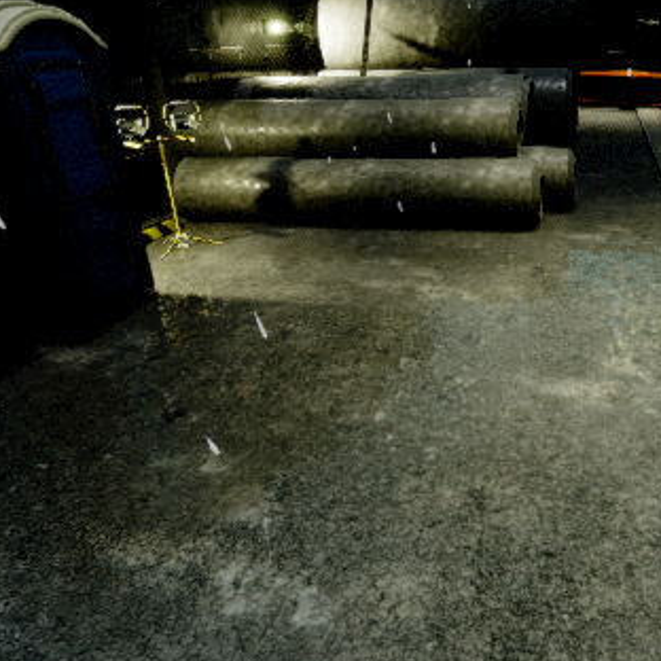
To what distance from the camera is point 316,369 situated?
20.3 ft

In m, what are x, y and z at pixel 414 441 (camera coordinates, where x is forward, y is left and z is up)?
(4.87, -0.62, -0.81)

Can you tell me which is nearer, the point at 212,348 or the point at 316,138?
the point at 212,348

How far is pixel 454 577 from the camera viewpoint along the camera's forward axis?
11.7ft

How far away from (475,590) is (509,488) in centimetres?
92

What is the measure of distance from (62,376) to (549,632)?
4977 mm

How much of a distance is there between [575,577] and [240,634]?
5.75ft

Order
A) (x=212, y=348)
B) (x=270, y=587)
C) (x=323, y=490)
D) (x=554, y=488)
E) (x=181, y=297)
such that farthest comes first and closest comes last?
1. (x=181, y=297)
2. (x=212, y=348)
3. (x=323, y=490)
4. (x=554, y=488)
5. (x=270, y=587)

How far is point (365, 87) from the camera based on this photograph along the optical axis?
1267 cm

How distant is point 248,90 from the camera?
13488 millimetres

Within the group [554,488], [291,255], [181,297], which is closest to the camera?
[554,488]

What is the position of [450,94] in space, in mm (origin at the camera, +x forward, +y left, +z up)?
(12014, -2154, 4160)

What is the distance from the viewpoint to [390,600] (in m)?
3.49

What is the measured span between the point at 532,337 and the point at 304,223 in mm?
5604

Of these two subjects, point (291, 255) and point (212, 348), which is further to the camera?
point (291, 255)

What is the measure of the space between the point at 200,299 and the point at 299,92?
6.40m

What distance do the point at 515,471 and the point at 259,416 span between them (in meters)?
2.12

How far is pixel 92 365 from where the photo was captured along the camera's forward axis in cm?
677

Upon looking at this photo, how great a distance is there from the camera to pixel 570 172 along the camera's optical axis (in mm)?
10329

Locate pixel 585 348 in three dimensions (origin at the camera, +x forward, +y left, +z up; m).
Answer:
(5.96, -2.36, -0.17)

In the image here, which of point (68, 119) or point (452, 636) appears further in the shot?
point (68, 119)

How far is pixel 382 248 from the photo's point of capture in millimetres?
9509

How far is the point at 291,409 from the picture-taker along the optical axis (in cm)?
554
